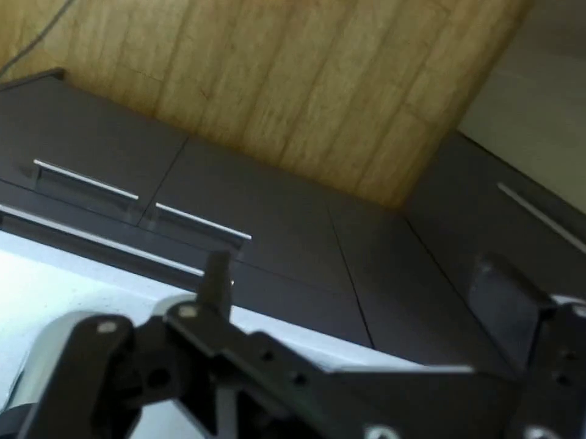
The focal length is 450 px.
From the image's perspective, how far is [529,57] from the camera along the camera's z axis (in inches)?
45.61

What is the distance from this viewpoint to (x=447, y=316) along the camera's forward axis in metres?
0.902

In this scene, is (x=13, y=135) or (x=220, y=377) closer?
(x=220, y=377)

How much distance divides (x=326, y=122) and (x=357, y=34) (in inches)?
10.20

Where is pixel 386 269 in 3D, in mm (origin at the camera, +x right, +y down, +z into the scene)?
(202, 108, 986)

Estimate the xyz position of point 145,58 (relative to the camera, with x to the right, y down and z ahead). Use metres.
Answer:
(-0.421, -0.459, 1.256)

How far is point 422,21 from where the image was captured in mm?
1281

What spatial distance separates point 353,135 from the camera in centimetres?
139.8

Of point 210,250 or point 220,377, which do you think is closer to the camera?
point 220,377

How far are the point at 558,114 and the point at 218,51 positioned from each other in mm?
858

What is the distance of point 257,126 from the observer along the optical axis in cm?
136.0

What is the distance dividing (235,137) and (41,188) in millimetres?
750

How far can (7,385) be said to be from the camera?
22.80 inches

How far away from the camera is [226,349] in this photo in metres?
0.093

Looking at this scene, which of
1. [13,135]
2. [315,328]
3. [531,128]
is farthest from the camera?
[531,128]

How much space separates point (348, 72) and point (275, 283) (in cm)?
81.7

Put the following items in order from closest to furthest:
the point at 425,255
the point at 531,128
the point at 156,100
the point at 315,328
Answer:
the point at 315,328 → the point at 531,128 → the point at 425,255 → the point at 156,100

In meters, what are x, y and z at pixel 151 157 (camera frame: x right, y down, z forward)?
(-0.314, -0.137, 0.972)

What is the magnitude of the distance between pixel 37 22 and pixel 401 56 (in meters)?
1.025

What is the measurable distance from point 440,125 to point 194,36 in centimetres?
78.1

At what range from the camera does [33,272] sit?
510 mm

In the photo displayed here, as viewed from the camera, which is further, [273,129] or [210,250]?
[273,129]

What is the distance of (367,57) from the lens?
51.52 inches
